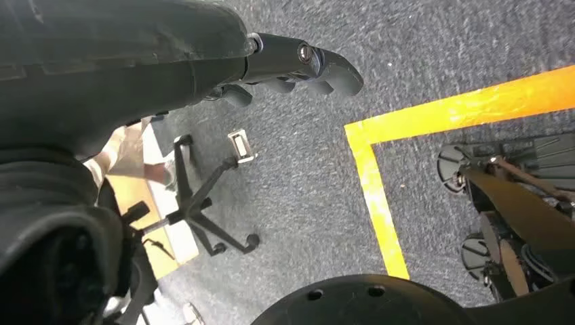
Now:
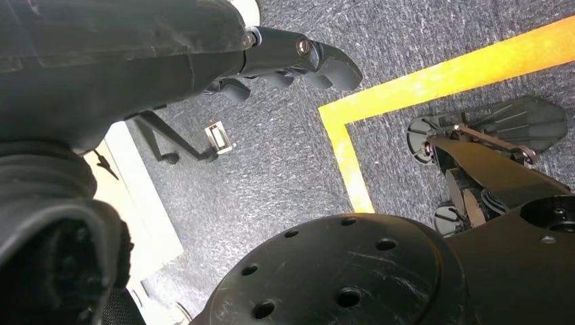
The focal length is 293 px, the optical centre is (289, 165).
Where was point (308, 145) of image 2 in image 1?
[332, 162]
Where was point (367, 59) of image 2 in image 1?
[399, 81]
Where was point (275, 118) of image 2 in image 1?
[299, 132]
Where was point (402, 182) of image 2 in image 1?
[428, 208]
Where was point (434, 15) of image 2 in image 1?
[474, 40]
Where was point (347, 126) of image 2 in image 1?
[373, 146]
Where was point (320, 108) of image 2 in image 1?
[346, 126]
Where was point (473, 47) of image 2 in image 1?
[516, 75]
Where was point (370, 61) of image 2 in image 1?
[402, 82]
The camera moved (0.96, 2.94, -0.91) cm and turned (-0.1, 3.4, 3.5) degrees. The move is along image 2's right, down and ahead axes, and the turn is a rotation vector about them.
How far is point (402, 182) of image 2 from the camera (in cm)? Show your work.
Match in image 1: (428, 208)
Lens distortion: small
Without the rotation = (428, 208) rotated by (0.1, -3.4, -3.5) degrees = (410, 199)
Parallax in y = 199 - 182 = 17 px
Pixels from centre = 199 - 165 = 34 px
Depth = (focal length · move down - pixels from centre · move ahead) / parallax = (293 · 2.94 - 34 · (-0.91)) / 17 = (861.42 - (-30.94)) / 17 = 892.36 / 17 = 52.5 cm
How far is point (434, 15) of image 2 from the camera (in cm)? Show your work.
Match in image 1: (474, 40)
Lens distortion: small
Without the rotation = (474, 40) rotated by (0.1, -3.4, -3.5) degrees = (443, 33)
Parallax in y = 33 - 15 = 18 px
Pixels from centre = 33 - 165 = -132 px
Depth = (focal length · move down - pixels from centre · move ahead) / parallax = (293 · 2.94 - (-132) · (-0.91)) / 18 = (861.42 - 120.12) / 18 = 741.3 / 18 = 41.2 cm
